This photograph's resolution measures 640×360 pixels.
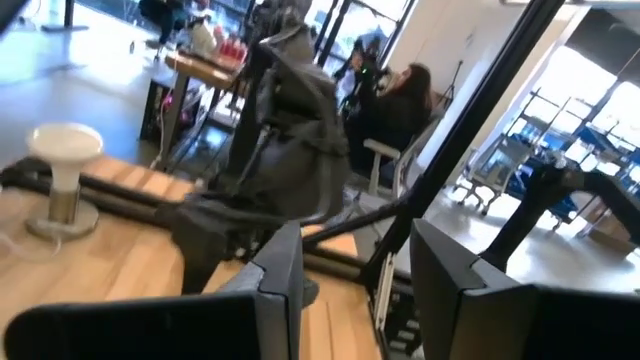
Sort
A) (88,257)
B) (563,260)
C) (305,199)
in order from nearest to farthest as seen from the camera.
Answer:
1. (305,199)
2. (88,257)
3. (563,260)

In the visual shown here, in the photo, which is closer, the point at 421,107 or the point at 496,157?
the point at 421,107

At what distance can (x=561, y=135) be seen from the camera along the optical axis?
423.6 centimetres

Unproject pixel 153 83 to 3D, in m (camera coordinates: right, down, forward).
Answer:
(-1.208, -0.714, 2.308)

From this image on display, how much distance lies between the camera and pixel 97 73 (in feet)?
10.299

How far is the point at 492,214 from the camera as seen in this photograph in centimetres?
432.2

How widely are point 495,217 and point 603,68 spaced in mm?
2267

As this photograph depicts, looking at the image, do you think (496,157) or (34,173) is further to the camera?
(496,157)

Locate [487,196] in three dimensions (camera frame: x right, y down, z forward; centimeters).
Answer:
(220.7, 17.8, 430.7)

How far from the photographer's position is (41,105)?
232.2cm

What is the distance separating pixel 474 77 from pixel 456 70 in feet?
0.839

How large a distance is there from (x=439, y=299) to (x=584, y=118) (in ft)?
17.691

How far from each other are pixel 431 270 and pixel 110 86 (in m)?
3.673

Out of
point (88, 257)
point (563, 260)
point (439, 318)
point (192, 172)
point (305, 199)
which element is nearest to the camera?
point (439, 318)

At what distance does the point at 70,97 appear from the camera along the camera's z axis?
101.23 inches

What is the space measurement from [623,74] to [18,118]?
239.59 inches

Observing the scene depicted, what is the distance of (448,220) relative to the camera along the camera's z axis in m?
3.560

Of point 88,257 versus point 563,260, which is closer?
point 88,257

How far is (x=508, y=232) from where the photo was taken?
0.780 meters

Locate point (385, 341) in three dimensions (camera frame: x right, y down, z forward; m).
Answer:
(0.125, 0.311, 0.634)

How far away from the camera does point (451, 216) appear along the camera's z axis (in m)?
3.716

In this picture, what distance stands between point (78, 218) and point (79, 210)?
0.021 meters

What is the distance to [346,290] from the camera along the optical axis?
2.335 feet
